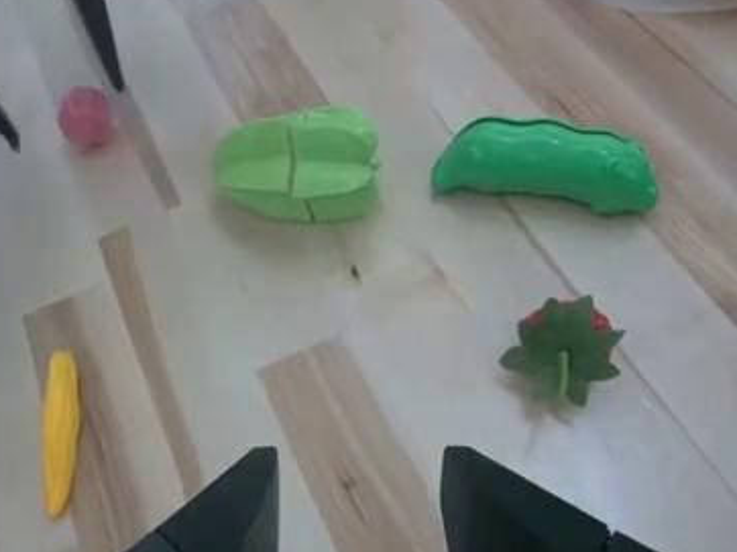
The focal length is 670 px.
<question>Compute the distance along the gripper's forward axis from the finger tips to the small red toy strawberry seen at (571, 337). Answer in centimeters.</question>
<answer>12.6 centimeters forward.</answer>
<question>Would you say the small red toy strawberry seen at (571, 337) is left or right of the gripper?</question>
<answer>The answer is right.</answer>
